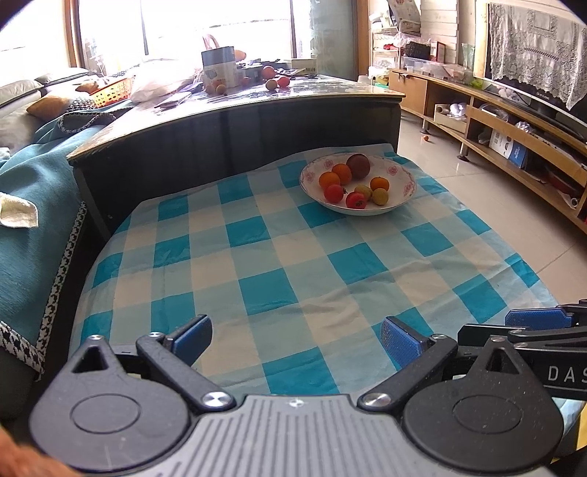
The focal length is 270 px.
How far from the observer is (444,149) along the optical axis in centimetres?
131.0

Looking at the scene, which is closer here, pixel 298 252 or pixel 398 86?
pixel 298 252

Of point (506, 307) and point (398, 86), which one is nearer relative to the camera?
point (506, 307)

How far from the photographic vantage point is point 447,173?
42.86 inches

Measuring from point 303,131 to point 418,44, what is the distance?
5.691 feet

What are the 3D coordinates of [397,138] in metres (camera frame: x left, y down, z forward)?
(-0.215, -0.246, 0.515)

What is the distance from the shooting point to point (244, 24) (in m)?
2.187

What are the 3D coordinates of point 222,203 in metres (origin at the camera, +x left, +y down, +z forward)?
(0.121, -0.084, 0.433)

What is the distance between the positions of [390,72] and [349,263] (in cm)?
190.8

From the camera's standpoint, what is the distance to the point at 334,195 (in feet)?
1.283

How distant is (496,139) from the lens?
39.08 inches

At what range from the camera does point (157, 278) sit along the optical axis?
32.1cm

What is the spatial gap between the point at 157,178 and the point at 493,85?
1.786 meters

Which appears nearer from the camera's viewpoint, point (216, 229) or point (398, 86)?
point (216, 229)

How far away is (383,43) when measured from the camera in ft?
5.386

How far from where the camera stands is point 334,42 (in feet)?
7.359

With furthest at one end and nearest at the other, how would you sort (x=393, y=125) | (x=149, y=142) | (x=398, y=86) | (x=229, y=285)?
(x=398, y=86) → (x=393, y=125) → (x=149, y=142) → (x=229, y=285)

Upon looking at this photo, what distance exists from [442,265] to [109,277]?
1.464 feet

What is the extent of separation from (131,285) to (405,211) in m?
0.402

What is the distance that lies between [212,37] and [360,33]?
1757 millimetres

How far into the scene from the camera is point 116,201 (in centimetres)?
43.2

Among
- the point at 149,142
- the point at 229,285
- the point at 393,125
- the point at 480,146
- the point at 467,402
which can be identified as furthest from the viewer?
the point at 480,146

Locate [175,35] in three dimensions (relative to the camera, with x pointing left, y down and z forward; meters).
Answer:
(1.457, -2.646, 2.253)
